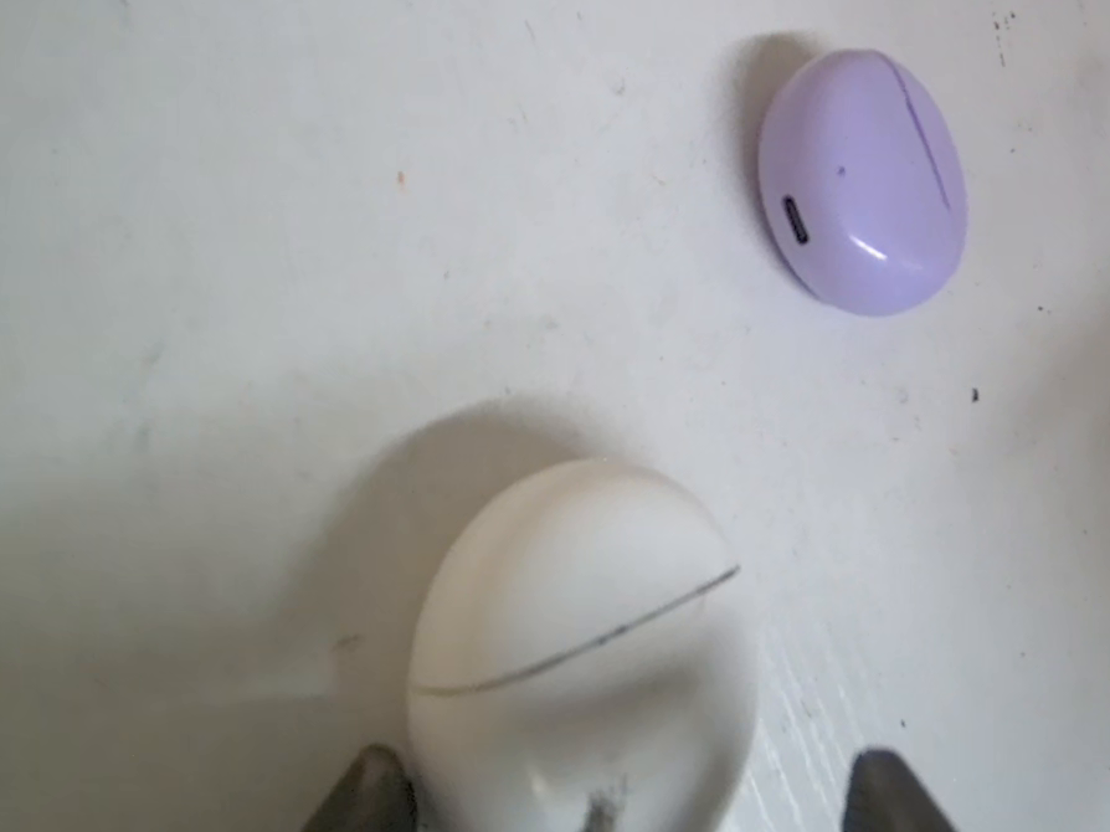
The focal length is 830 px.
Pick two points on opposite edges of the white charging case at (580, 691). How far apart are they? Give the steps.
Real span ≈ 4.4 cm
Opposite edges: (406, 691), (756, 691)
Apparent span = 756 - 406 = 350 px
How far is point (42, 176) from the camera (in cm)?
8.9
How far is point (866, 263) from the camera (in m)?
0.15
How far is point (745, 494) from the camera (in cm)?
14.2
